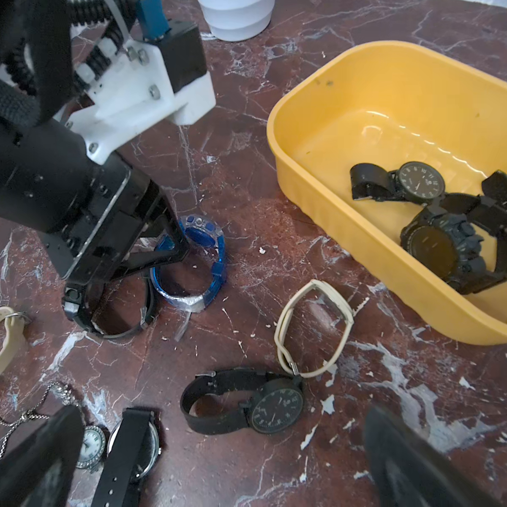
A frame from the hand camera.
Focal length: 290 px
The black looped watch seen at x=109, y=315 should sit in the middle of the final image. Adding canvas is not allowed, only trimming: which side, right or left?
(1) left (2) right
2
Cropping away the half of the image with the storage box seen at x=372, y=79, which half would be kept, left or right?
(1) right (2) left
2
Should the operator aim the camera further right or left to frame the black-strapped watch seen at x=135, y=443 in the middle?
(1) left (2) right
1
